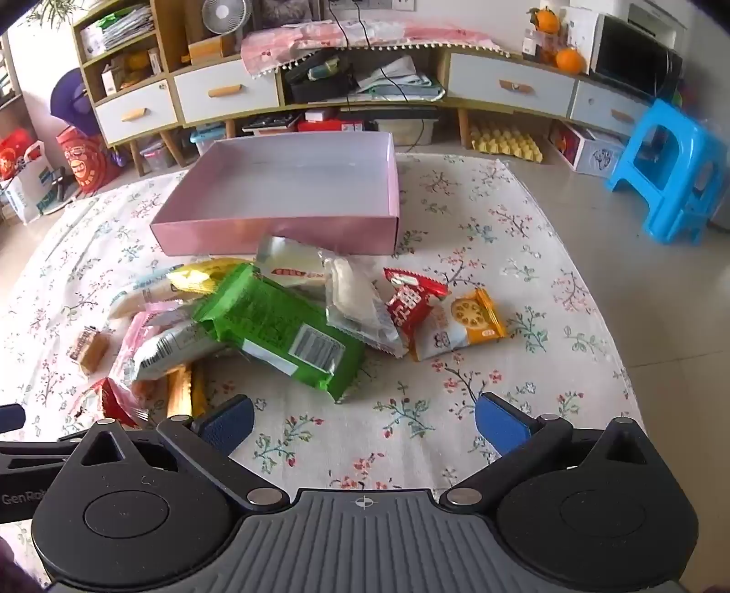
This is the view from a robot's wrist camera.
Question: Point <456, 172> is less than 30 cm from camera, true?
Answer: no

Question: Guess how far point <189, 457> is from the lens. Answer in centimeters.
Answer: Point <189, 457> sits 6.6 cm from the camera.

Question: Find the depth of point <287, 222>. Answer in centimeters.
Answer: Along the camera's viewing axis, point <287, 222> is 28.8 cm out.

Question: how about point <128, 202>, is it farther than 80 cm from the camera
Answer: no

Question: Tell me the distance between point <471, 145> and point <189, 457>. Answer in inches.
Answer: A string stretched from point <471, 145> to point <189, 457> would measure 51.3 in.

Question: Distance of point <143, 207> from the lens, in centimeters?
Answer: Relative to the camera, point <143, 207> sits at a depth of 39.0 cm.

